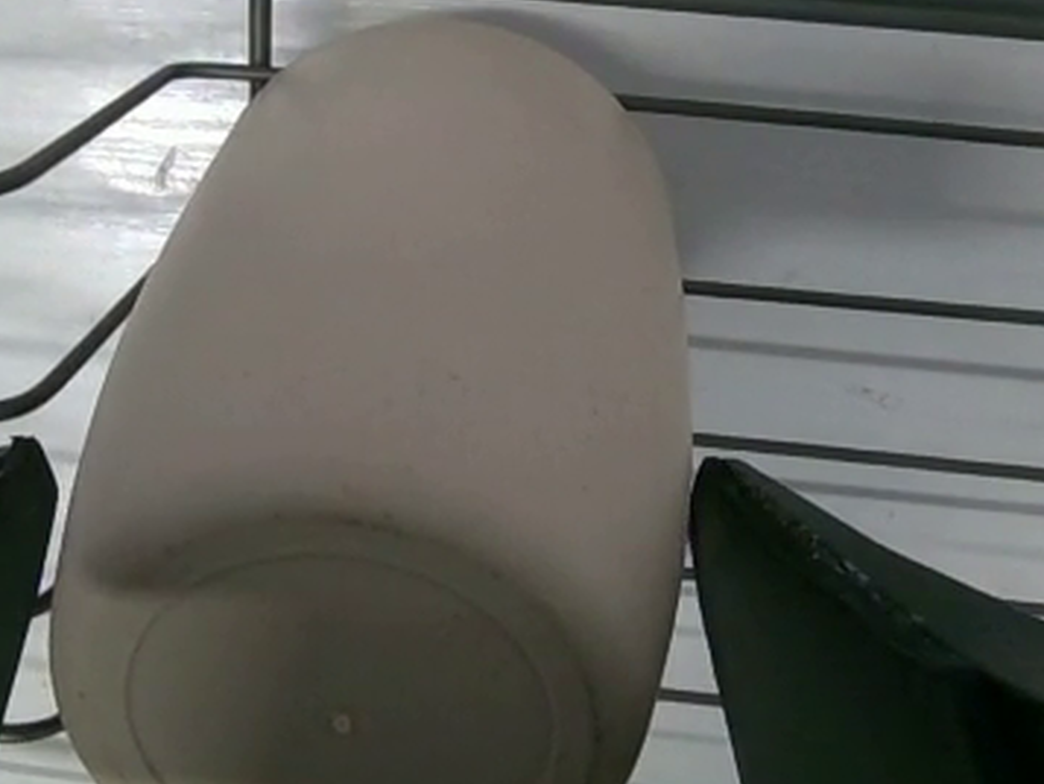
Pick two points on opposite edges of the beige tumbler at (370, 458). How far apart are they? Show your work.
Actual size ≈ 5.6 cm
Endpoints: (101, 401), (682, 525)
Size in the image = √((682 - 101)² + (525 - 401)²) = 594 px
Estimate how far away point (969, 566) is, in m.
0.237
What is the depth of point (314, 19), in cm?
20.3
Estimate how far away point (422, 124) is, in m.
0.134
